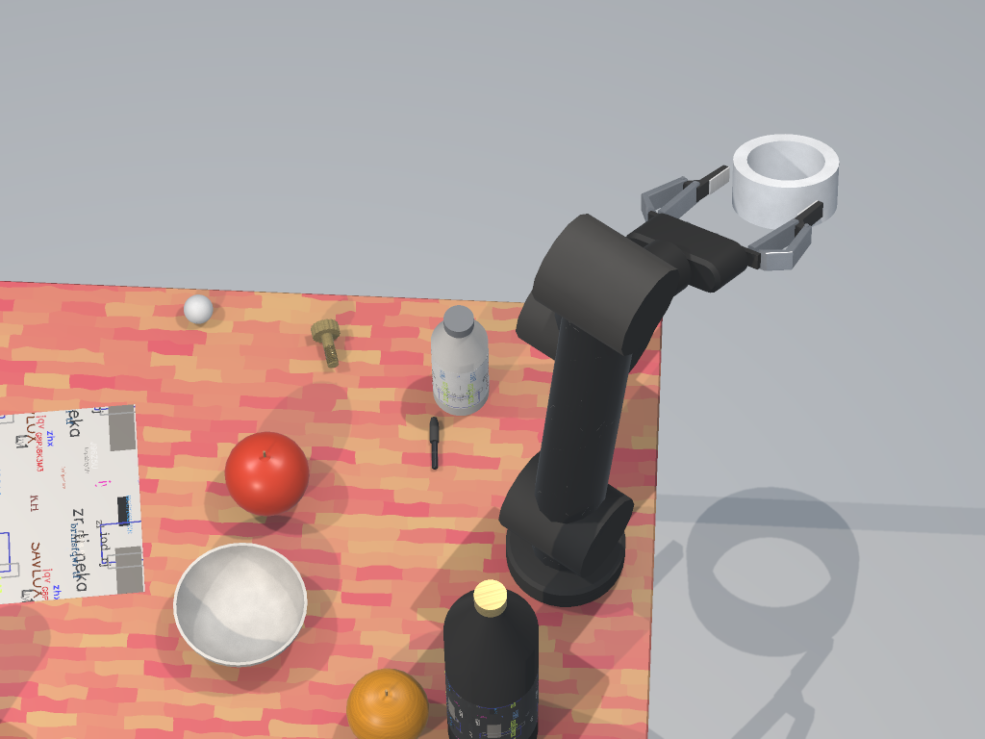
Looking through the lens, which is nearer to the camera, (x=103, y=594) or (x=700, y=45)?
(x=103, y=594)

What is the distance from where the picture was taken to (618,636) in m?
3.779

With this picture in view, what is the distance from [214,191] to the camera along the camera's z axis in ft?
15.493

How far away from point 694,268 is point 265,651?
0.576 metres

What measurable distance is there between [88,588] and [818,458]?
3.553ft

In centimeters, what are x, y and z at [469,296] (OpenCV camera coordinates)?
(-2.7, -8.8, 465.0)

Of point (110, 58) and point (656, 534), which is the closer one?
point (656, 534)

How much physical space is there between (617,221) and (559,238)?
1.307m

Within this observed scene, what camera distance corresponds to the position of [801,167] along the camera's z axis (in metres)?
3.780

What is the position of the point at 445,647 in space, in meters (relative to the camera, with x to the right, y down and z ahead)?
(-0.043, 0.255, 3.529)

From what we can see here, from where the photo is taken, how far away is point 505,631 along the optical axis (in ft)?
11.435

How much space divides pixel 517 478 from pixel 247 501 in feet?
0.922

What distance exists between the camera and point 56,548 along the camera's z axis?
382.8 cm

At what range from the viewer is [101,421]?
389.4 cm

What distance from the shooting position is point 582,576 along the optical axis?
372.0 centimetres

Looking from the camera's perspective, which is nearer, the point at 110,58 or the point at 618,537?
the point at 618,537

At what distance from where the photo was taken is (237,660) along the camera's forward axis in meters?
3.754
